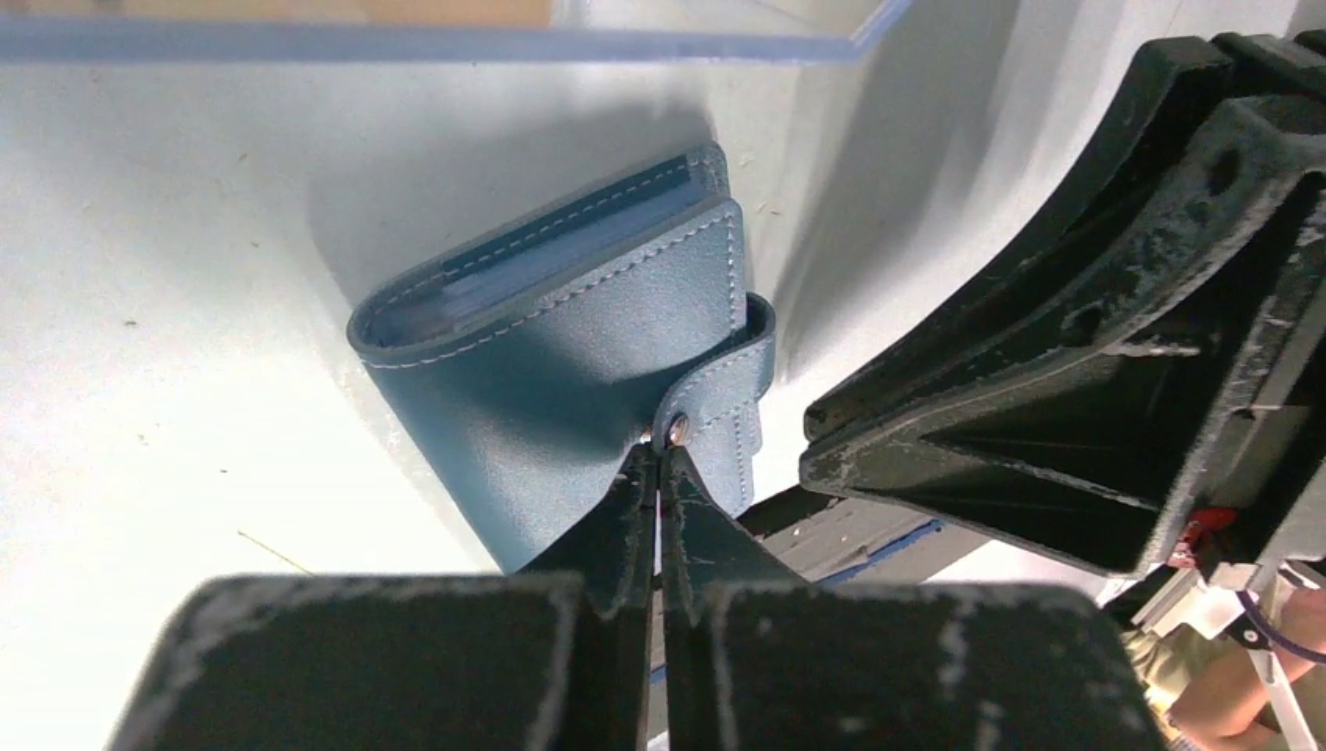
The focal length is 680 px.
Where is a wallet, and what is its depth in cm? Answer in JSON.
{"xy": [568, 344], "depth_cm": 12.3}
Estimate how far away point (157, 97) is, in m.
0.087
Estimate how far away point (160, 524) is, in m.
0.122
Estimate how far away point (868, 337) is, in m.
0.206
